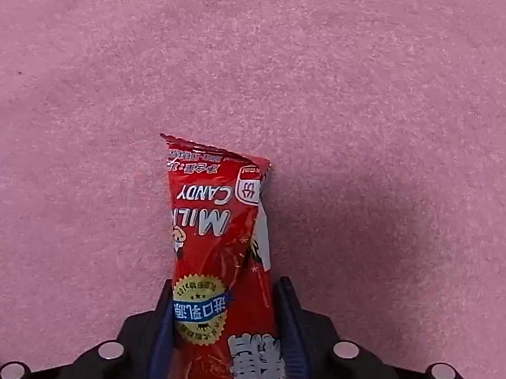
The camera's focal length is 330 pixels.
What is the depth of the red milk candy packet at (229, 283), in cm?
10.7
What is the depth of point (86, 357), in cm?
7.3
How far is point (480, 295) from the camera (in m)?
0.106
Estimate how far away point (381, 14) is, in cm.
11.6
